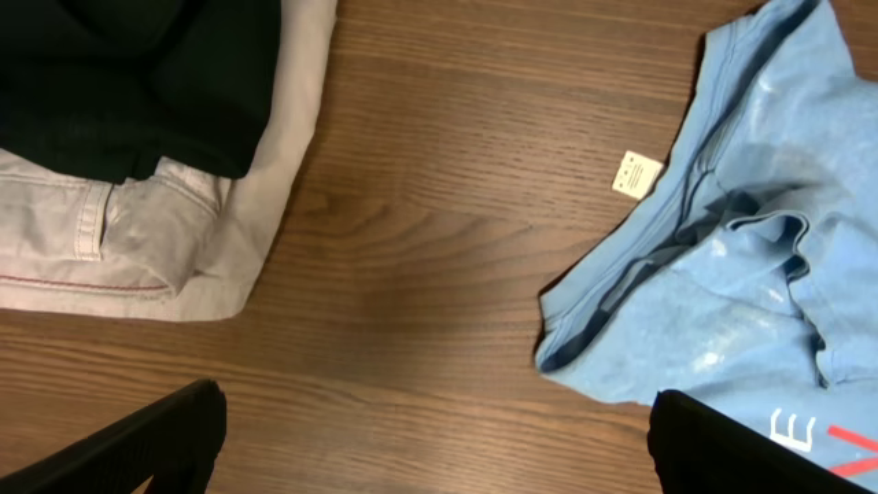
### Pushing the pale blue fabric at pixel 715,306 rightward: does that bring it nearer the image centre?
No.

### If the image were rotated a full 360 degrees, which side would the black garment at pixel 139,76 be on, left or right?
Left.

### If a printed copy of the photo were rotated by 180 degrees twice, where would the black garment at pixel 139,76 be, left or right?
Left.

